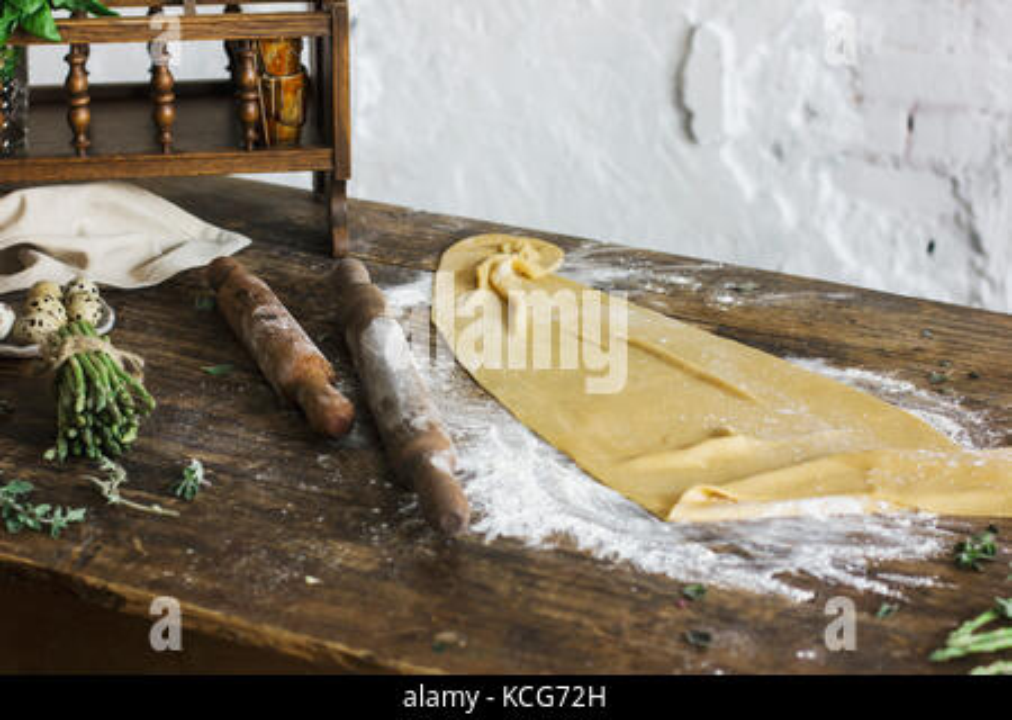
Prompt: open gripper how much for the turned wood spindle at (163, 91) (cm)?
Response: roughly 2.9 cm

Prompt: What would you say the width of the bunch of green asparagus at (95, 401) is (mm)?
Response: roughly 103 mm

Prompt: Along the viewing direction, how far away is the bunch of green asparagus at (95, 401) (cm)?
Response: roughly 200.2 cm

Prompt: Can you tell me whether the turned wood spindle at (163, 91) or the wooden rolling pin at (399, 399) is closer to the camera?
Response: the wooden rolling pin

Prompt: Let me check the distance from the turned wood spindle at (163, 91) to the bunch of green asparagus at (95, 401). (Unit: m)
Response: roughly 0.584 m

